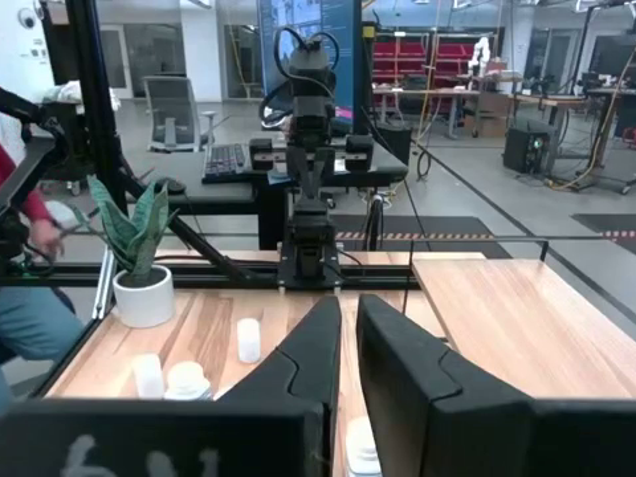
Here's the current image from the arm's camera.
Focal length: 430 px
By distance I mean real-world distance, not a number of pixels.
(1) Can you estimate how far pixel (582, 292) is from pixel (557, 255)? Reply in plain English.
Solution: They're about 0.49 metres apart.
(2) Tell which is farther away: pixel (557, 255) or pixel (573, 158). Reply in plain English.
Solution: Pixel (573, 158), by depth.
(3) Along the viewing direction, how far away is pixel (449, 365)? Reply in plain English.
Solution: Looks like 0.07 metres.
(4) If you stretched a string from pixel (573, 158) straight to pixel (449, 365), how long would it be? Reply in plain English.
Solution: That's roughly 5.50 metres.
